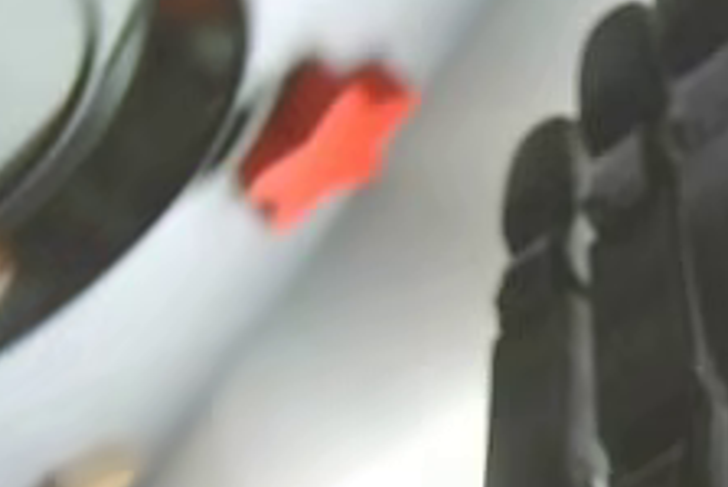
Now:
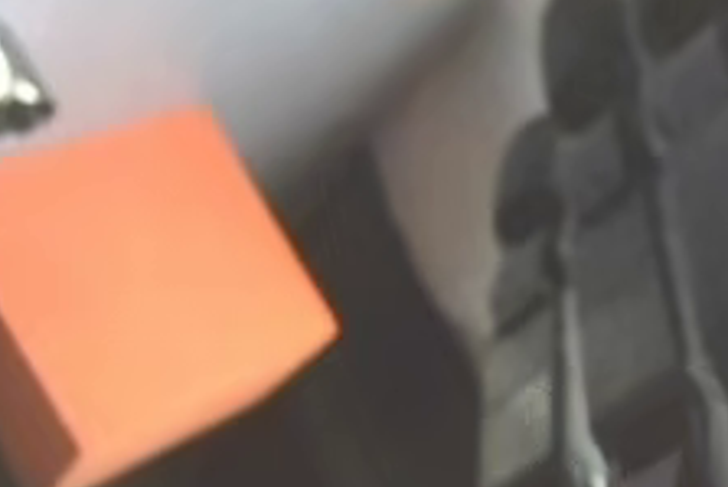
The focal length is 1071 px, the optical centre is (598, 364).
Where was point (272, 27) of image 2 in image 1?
out of view
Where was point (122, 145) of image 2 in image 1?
out of view
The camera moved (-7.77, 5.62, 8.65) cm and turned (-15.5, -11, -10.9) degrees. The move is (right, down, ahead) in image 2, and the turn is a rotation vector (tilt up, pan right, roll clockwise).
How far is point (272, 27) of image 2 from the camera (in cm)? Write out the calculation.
Same point in image 1: out of view, so can't triangulate
Depth ~ 39.0 cm
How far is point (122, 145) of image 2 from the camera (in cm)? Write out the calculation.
Same point in image 1: out of view, so can't triangulate
Depth ~ 40.3 cm
